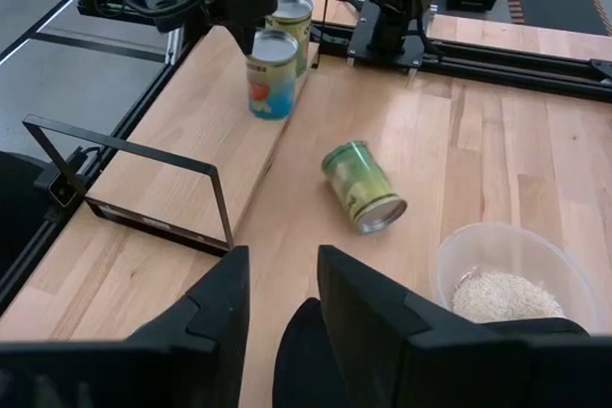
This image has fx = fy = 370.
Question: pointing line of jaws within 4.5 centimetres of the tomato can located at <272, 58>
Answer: no

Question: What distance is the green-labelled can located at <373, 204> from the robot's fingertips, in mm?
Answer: 331

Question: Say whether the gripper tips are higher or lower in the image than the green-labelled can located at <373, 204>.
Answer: lower

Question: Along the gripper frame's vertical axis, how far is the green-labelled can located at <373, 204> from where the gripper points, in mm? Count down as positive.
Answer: 91

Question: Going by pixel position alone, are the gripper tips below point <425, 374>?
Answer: no

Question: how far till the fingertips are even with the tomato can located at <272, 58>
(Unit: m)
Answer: 0.389

